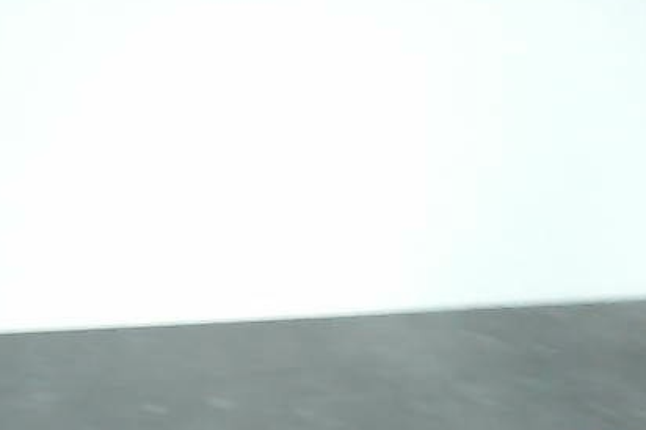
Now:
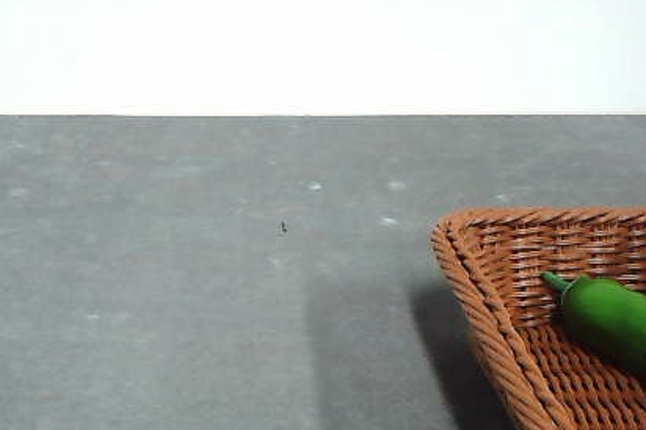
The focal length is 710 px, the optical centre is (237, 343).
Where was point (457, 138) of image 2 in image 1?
[270, 346]
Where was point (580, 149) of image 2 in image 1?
[365, 353]
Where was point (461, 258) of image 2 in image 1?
out of view
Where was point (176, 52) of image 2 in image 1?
[24, 283]
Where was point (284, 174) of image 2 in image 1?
[126, 398]
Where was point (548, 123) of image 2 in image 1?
[341, 324]
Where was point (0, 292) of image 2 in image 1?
out of view
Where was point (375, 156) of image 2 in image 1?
[203, 370]
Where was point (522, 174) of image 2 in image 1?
[320, 384]
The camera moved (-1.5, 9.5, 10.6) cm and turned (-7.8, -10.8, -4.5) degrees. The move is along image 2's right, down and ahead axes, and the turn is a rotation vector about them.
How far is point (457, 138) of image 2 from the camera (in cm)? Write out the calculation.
Same point in image 1: (270, 346)
Lens distortion: small
Without the rotation = (270, 346) rotated by (7.8, 10.8, 4.5) degrees = (411, 255)
Parallax in y = 255 - 138 = 117 px
Pixels from centre = 255 - 343 = -88 px
Depth = (focal length * move down - pixels from centre * move ahead) / parallax = (710 * 9.5 - (-88) * 10.6) / 117 = (6745 - (-932.8)) / 117 = 7677.8 / 117 = 65.6 cm
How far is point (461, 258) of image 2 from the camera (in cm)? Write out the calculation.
Same point in image 1: out of view, so can't triangulate
Estimated depth ≈ 32.6 cm
